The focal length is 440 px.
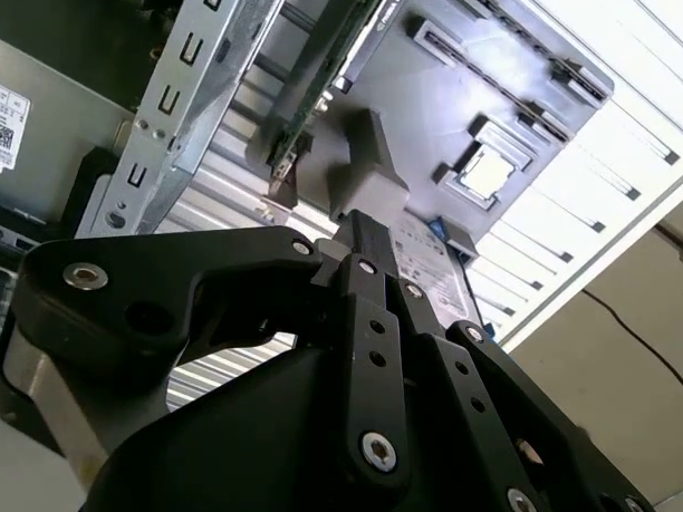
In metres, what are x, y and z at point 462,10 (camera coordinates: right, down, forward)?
(0.083, -0.169, 0.299)

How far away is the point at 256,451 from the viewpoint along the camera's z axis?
0.062m

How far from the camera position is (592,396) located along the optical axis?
174.6 centimetres

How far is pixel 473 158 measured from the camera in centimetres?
34.8

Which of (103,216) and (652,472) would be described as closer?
(103,216)

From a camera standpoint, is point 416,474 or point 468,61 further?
point 468,61

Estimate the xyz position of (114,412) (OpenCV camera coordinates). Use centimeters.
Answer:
(-3.3, 2.3, 6.4)

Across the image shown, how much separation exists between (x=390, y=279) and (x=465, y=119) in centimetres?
25.7

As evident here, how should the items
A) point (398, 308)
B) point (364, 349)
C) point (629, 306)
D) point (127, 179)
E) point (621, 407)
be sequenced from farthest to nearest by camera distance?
point (621, 407)
point (629, 306)
point (127, 179)
point (398, 308)
point (364, 349)

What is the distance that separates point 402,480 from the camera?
0.059 metres

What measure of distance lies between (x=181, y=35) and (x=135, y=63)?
0.087 meters

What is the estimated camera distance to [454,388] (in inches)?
3.28

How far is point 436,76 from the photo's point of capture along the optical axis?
0.323 metres

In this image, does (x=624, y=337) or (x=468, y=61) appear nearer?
(x=468, y=61)

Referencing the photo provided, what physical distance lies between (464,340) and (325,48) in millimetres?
267

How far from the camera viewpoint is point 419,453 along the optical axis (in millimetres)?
75

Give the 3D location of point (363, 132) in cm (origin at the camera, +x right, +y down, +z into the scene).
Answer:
(1.6, -8.9, 31.4)

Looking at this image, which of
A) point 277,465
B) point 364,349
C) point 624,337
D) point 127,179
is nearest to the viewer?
point 277,465

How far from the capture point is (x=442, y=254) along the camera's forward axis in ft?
1.159

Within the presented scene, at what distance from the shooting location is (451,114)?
338 millimetres

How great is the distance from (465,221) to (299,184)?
0.490 feet

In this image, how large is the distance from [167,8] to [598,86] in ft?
0.990

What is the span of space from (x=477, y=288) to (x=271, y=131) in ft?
0.819
